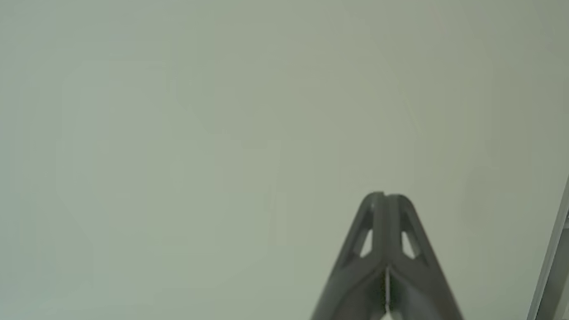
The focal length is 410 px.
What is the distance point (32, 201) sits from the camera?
775 mm

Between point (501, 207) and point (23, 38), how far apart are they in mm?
804

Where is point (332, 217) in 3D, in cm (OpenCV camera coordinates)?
(8.8, 10.5, 73.5)

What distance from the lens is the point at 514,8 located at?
538 millimetres

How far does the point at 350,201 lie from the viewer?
0.713 m

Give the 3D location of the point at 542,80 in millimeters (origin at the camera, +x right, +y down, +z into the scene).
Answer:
(404, -127, 574)

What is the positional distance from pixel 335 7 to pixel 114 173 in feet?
1.472

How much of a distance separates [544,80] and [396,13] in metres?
0.261

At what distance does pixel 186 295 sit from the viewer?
2.775 feet

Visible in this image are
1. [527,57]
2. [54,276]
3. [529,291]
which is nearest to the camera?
[527,57]

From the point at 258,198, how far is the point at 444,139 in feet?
1.110

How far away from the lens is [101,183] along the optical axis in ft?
2.446

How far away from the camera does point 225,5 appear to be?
0.601 metres

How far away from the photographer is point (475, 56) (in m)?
0.576

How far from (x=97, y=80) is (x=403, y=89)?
45.9cm

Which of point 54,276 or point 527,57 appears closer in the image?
point 527,57

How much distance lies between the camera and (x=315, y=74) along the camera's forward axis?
626 mm

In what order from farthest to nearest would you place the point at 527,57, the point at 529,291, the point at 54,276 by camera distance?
the point at 54,276
the point at 529,291
the point at 527,57

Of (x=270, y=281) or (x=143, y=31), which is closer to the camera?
(x=143, y=31)

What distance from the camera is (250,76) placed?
0.640 m

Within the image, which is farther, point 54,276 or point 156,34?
point 54,276

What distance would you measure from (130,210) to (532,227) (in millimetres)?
735

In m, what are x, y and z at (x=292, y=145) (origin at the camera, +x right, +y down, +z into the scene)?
(0.016, -0.022, 0.681)
